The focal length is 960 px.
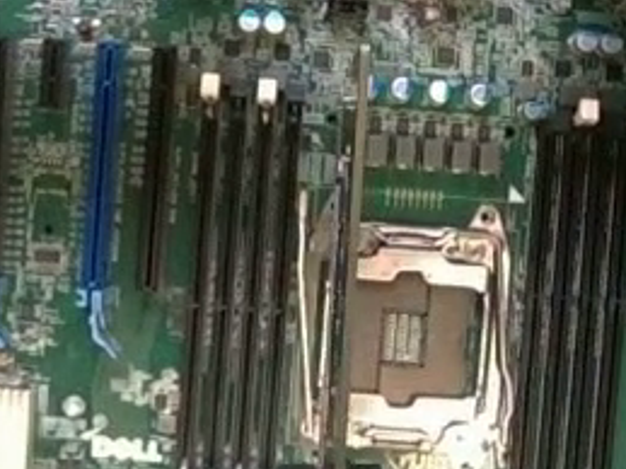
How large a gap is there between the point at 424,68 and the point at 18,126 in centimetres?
15.3

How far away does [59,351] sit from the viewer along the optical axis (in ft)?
1.157

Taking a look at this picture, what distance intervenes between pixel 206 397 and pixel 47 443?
0.207ft

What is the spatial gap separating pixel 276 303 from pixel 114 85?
99mm

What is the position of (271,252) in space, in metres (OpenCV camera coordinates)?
(-0.016, 0.007, 0.353)

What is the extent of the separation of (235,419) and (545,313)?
122mm

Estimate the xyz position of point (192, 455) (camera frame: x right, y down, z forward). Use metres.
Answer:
(-0.045, 0.082, 0.352)

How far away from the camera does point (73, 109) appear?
1.151 feet

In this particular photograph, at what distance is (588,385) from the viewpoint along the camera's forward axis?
36.1cm

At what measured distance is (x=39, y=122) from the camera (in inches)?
13.80

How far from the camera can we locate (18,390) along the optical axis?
1.138 ft

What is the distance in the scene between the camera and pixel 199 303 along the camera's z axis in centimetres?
35.1

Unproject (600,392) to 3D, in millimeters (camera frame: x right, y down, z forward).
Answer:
(106, 59, 360)

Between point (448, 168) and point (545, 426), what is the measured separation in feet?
0.336

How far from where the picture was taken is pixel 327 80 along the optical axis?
0.356 m

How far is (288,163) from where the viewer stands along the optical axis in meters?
0.352

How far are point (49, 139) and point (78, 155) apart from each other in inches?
0.50

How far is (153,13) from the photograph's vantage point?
13.86 inches
